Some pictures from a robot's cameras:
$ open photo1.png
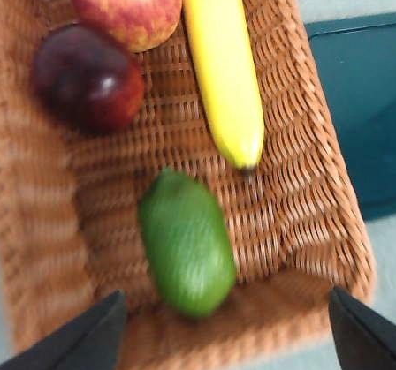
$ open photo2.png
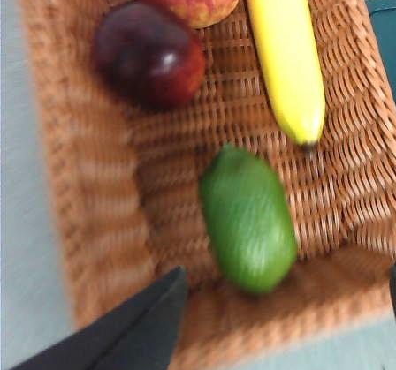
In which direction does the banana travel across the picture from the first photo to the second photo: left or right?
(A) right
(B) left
(A)

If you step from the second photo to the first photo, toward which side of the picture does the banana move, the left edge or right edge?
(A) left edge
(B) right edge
(A)

